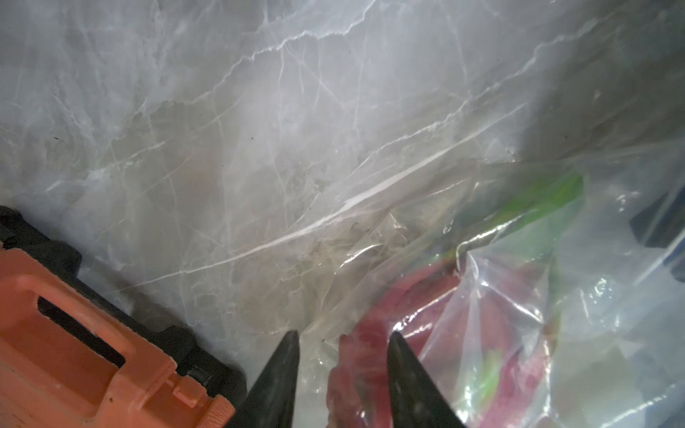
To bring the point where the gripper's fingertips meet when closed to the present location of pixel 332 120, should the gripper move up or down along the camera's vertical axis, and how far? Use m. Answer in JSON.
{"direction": "up", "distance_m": 0.107}

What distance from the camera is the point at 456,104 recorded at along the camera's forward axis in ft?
0.48

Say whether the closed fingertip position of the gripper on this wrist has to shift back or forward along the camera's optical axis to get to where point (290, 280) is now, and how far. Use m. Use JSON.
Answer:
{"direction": "forward", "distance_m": 0.092}

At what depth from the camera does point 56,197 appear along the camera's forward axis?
0.20 m

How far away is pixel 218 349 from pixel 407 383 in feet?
0.67

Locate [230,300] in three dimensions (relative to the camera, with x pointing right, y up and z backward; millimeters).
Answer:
(-92, -69, -200)

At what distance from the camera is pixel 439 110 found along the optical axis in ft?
0.49

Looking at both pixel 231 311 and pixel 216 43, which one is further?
pixel 231 311

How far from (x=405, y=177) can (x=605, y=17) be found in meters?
0.13

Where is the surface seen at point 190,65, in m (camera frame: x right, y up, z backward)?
(-0.103, 0.094, -0.163)

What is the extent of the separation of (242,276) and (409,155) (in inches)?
6.04

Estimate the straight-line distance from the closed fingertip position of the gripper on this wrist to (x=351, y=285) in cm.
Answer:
8.6

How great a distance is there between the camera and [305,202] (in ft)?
0.57

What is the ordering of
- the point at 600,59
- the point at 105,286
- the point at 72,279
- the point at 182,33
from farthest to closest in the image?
the point at 105,286 → the point at 72,279 → the point at 182,33 → the point at 600,59

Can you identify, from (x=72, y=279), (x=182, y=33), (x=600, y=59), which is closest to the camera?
(x=600, y=59)

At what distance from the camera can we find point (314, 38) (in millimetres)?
149

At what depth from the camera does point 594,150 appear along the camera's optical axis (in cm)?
14.0

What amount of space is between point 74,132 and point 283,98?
0.565 feet

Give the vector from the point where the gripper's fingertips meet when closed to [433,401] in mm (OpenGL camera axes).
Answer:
(24, 4, 33)

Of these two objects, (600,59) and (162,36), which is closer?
(600,59)

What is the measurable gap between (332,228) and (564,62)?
0.16 m

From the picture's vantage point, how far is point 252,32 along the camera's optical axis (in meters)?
0.15

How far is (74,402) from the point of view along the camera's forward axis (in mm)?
169

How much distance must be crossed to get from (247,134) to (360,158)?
80 millimetres

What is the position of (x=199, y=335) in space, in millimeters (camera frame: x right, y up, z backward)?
(-126, -102, -212)

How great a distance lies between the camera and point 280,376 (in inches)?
2.78

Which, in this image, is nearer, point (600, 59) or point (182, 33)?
point (600, 59)
